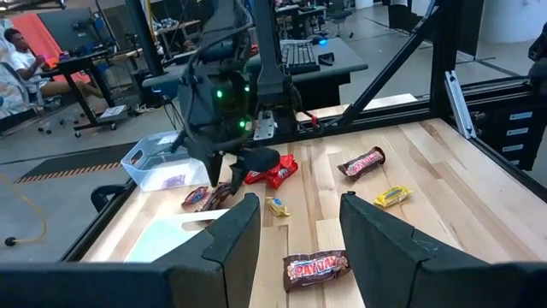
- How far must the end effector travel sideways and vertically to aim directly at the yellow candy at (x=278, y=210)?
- 0.7 cm to the left and 18.7 cm down
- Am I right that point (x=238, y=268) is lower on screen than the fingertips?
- yes
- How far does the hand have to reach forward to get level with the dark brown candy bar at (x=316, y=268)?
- 17.2 cm
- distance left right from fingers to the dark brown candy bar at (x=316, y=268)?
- 3.9 cm to the right
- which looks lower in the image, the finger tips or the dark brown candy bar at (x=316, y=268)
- the dark brown candy bar at (x=316, y=268)
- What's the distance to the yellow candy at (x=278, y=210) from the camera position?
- 46.5 cm
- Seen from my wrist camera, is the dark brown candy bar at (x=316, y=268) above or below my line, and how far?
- 18.5 cm down
